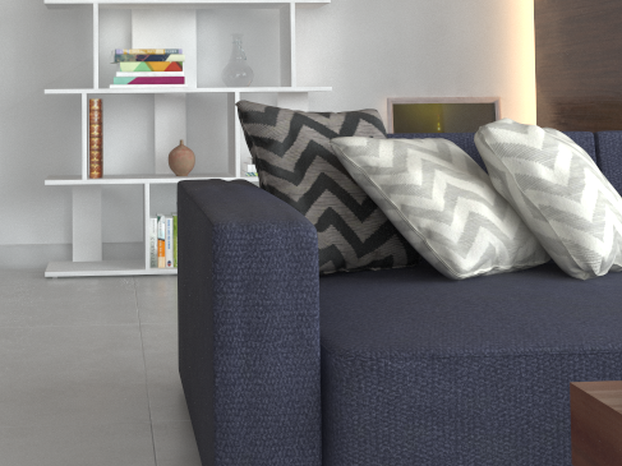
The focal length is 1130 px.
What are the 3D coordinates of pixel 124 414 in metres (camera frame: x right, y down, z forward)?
(-0.42, 0.40, 2.57)

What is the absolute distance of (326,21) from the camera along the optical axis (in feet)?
15.8

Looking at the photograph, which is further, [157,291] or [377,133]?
[157,291]

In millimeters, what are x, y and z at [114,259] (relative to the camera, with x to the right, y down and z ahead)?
(-826, 114, 4768)

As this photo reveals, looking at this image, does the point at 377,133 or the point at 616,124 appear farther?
the point at 616,124

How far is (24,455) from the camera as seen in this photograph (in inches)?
89.7

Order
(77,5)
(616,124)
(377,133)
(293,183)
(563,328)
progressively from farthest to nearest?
(77,5) → (616,124) → (377,133) → (293,183) → (563,328)

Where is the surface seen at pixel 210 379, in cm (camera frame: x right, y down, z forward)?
(-17, 24, 191)

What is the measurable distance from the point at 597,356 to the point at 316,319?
1.47ft

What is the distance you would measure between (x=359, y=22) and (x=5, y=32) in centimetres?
152

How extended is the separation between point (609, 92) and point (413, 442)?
8.68 ft

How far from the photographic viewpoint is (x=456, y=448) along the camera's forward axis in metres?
1.87

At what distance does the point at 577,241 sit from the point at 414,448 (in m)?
0.74

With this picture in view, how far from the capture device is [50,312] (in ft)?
12.3

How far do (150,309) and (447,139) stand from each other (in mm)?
1433

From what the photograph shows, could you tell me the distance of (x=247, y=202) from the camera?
2053 mm

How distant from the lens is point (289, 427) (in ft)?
6.13

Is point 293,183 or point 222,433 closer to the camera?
point 222,433

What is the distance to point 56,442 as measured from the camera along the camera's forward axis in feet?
7.75

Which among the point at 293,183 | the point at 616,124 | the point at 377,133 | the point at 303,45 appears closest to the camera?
the point at 293,183

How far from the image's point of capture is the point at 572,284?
2.35 metres

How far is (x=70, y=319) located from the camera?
3631 mm

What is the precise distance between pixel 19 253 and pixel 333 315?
291cm
